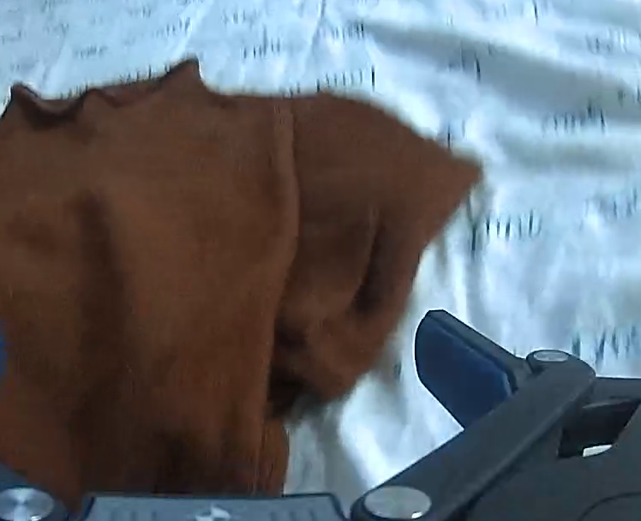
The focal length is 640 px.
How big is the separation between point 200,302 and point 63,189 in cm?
13.6

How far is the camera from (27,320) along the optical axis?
254mm

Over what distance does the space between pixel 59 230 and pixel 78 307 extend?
0.179ft

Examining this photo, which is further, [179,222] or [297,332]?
[179,222]

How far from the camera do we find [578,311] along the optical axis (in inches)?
8.40

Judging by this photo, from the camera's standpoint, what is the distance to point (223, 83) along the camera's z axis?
41.0 cm

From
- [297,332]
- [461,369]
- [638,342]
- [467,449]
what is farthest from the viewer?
[297,332]

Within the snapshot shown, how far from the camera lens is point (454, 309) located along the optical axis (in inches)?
9.19

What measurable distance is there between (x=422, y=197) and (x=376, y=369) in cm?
8.1

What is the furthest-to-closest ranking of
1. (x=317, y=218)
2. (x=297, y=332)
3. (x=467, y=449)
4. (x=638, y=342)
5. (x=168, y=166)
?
1. (x=168, y=166)
2. (x=317, y=218)
3. (x=297, y=332)
4. (x=638, y=342)
5. (x=467, y=449)

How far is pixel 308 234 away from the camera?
26.2 cm

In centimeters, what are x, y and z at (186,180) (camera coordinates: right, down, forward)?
(-6.8, -4.1, 32.0)

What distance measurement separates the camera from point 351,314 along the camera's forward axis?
0.776 feet

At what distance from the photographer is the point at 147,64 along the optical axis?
0.463 metres

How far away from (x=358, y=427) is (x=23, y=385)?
132 millimetres

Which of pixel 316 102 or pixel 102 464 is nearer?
pixel 102 464

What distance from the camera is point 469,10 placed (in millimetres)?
391

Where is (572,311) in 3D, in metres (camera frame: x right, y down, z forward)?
(0.089, 0.020, 0.214)

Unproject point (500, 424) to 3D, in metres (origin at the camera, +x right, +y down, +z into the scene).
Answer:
(0.023, 0.021, 0.078)

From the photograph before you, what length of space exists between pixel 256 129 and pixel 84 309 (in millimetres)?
140

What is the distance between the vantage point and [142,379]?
0.220 metres

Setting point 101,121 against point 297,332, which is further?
point 101,121

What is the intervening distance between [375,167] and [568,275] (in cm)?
10.3
